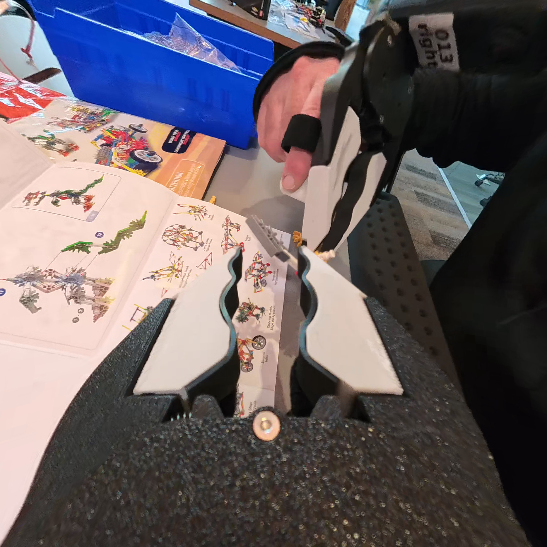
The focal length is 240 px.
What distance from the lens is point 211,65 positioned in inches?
11.87

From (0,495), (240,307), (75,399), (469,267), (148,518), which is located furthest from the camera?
(469,267)

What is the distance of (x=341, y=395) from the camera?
2.49 inches

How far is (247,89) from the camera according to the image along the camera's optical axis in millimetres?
322

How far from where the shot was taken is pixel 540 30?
0.376 ft

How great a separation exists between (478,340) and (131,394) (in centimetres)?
32.5

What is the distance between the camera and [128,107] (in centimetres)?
35.8

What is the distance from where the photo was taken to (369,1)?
363.6 cm

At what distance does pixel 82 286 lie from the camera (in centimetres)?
20.0

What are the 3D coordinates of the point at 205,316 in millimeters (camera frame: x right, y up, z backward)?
(-25, -16, -85)

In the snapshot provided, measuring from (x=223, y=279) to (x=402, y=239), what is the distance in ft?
1.05

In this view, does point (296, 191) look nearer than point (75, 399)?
No

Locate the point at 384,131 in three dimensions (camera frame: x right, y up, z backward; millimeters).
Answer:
(85, 108, -181)

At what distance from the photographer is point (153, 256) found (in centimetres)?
23.1

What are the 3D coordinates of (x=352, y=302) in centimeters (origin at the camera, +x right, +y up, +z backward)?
(3.1, -1.1, -9.2)

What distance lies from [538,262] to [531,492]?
208 mm

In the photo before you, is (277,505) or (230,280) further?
(230,280)

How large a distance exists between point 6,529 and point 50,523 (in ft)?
0.54

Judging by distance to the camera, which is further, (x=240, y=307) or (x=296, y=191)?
(x=240, y=307)

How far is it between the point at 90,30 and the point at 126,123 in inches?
3.71

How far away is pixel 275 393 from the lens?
0.20 m

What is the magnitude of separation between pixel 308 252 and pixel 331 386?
74mm

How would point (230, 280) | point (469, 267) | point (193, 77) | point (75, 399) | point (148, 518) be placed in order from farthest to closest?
point (193, 77), point (469, 267), point (230, 280), point (75, 399), point (148, 518)
